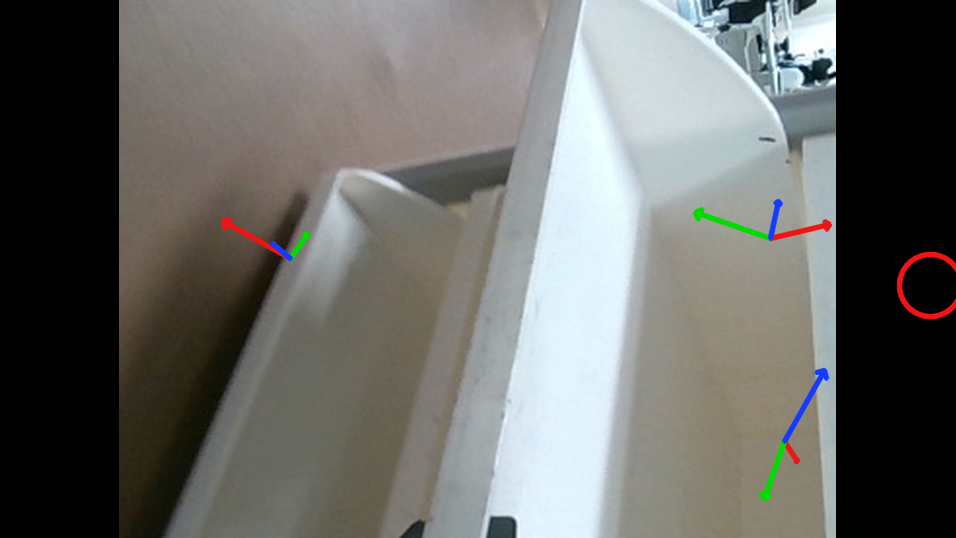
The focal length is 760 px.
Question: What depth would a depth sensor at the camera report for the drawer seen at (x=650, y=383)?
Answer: 273 mm

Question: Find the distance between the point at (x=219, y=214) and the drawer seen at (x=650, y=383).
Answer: 179 mm

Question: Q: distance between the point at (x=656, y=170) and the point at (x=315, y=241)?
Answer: 140 mm

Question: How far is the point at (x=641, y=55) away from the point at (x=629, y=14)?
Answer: 15 mm

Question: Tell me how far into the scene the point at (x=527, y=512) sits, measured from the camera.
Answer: 192 mm

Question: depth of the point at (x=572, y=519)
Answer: 213 mm

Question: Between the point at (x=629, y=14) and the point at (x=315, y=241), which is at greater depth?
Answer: the point at (x=315, y=241)

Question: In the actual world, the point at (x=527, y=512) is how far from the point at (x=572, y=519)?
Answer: 26 mm

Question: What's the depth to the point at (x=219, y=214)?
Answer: 300 mm

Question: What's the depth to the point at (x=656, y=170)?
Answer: 279 mm

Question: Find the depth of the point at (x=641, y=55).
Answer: 248 mm

